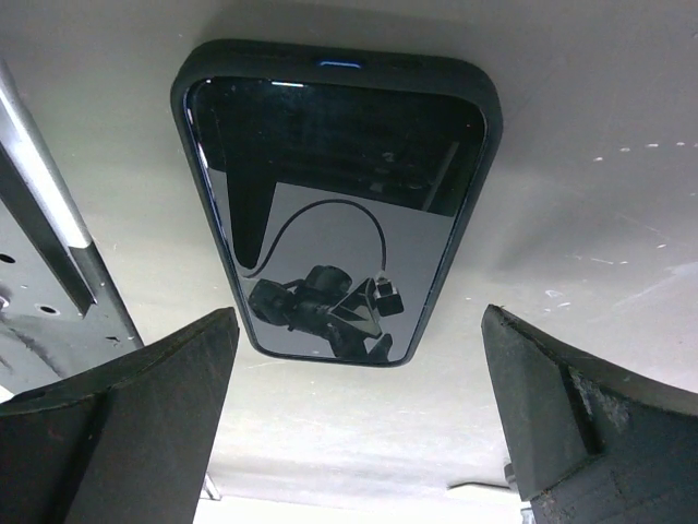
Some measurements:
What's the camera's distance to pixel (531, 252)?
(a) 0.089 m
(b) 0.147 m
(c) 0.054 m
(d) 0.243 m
(b)

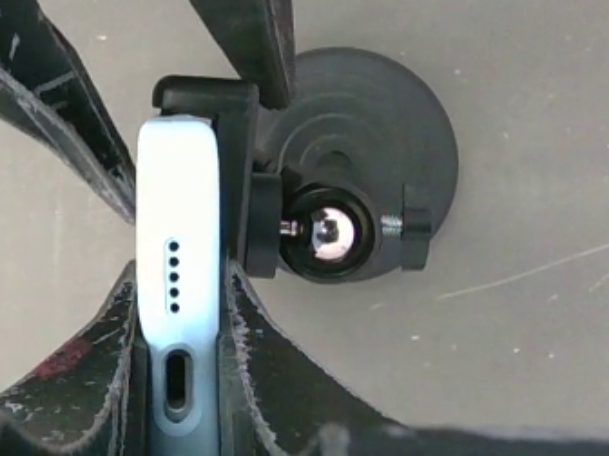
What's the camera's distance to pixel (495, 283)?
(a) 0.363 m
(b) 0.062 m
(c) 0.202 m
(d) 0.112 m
(a)

